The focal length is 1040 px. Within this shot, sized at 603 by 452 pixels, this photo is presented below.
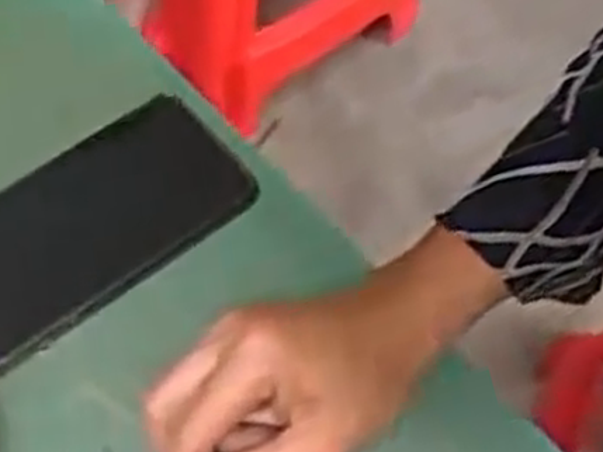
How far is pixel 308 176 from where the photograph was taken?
1239 mm

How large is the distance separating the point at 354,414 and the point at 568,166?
5.37 inches

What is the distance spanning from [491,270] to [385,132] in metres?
0.87

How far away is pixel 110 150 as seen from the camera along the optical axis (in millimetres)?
507

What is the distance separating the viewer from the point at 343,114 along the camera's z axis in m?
1.30

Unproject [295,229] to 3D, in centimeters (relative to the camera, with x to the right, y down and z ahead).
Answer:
(-0.3, 0.2, 51.0)

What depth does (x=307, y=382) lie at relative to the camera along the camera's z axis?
1.340 ft

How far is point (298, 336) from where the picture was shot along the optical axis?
0.41m

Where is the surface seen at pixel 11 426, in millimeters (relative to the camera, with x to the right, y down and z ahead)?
(-126, 88, 440)

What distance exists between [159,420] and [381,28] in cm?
100.7

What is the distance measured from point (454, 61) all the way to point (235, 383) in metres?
1.04

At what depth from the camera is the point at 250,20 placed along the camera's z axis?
112.9cm

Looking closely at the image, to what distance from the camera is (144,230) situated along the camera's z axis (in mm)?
494

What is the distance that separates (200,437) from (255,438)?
0.123 feet

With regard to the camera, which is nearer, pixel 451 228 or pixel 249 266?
pixel 451 228

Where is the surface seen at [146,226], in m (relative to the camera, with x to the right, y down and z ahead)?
(-0.074, 0.000, 0.495)

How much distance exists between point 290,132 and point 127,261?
795mm

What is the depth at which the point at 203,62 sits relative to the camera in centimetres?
113.6

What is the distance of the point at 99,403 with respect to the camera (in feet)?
1.50
